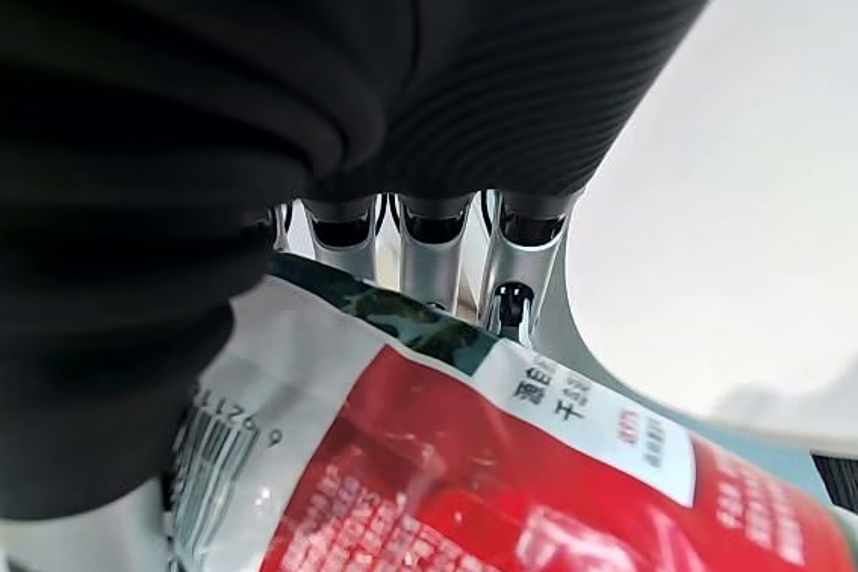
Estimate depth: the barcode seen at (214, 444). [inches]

It's about 3.0 inches away.

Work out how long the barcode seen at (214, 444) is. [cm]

About 2.3 centimetres.

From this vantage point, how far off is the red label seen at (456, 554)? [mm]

It's about 68 millimetres away.

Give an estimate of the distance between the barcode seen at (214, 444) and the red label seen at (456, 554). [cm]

I'd say 4.2 centimetres.

